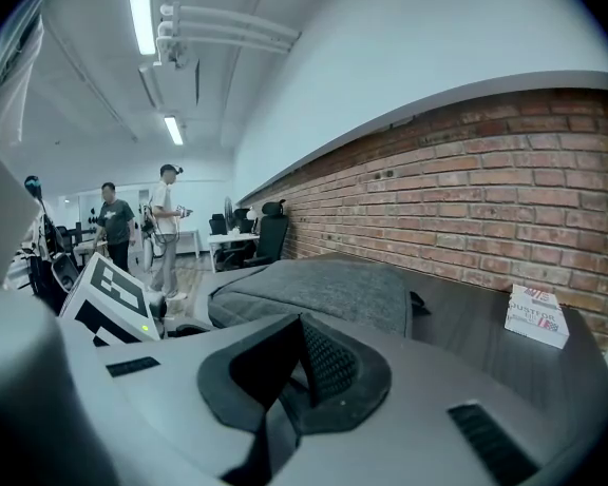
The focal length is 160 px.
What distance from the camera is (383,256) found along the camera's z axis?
2.486ft

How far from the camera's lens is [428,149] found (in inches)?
19.22

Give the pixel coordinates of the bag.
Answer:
[321,286]

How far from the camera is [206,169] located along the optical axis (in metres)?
3.601

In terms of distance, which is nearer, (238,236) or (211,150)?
(238,236)

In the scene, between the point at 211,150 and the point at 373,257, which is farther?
the point at 211,150

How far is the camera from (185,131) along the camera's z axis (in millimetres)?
2557

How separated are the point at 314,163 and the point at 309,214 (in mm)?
408

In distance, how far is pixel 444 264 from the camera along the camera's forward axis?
1.662 ft

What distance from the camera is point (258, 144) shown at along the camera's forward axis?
1909 mm

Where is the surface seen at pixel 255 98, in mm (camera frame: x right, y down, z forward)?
(-752, -2269, 1894)

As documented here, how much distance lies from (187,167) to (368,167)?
4555mm

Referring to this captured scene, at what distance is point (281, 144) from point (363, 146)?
0.850 m

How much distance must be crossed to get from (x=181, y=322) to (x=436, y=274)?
78.2cm

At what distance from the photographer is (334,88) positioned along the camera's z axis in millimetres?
666

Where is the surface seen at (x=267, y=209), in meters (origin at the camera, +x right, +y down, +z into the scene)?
(-0.384, -0.355, 1.626)

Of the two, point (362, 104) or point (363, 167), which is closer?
point (362, 104)

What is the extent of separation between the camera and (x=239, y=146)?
10.182 ft
